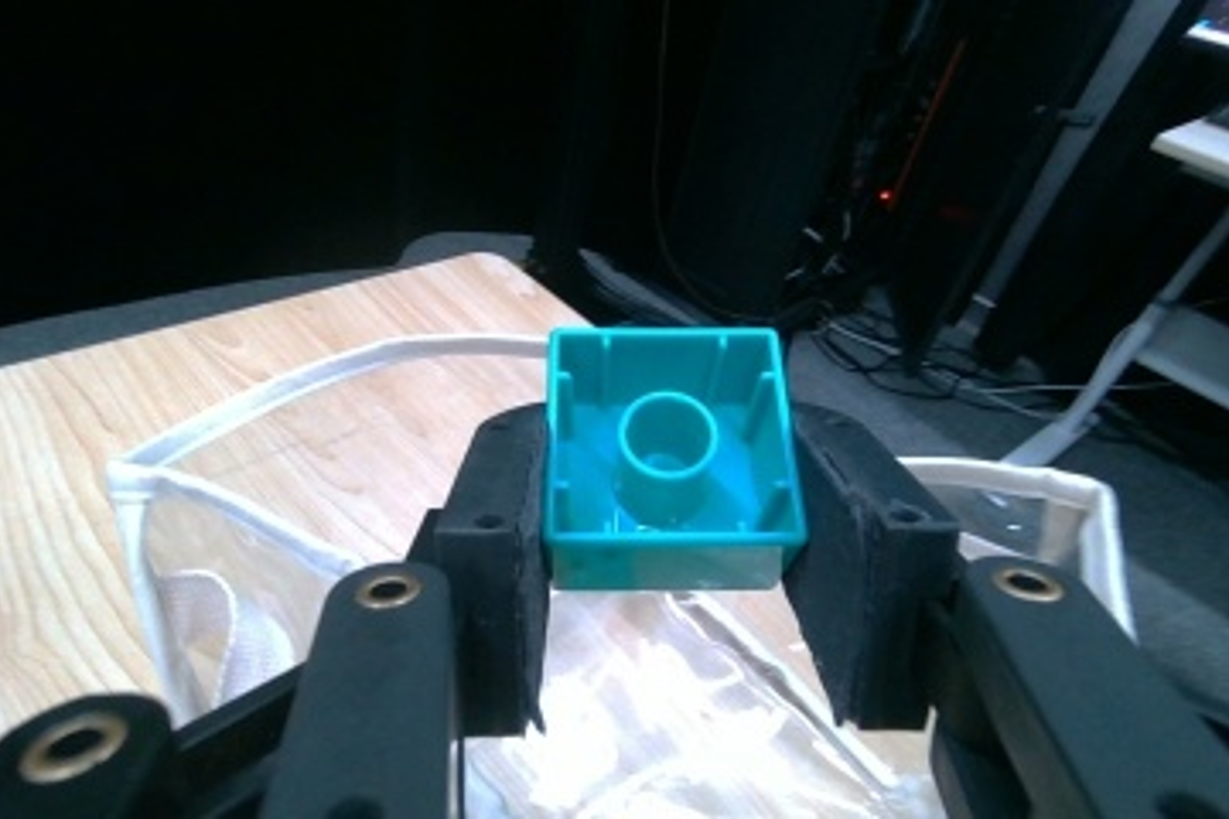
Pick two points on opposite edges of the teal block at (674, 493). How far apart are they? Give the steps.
Physical size ~ 3.5 cm
Opposite edges: (674, 329), (674, 588)
Size in the image = 588 - 329 = 259 px
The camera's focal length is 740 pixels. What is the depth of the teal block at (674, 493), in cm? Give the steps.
Distance from the camera = focal length * physical size / size in the image = 740 * 3.5 / 259 = 10.0 cm
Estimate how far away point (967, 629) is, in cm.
6.5
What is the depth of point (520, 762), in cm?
32.5
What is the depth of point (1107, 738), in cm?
4.9
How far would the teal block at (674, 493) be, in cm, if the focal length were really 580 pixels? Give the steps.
Distance from the camera = focal length * physical size / size in the image = 580 * 3.5 / 259 = 7.8 cm
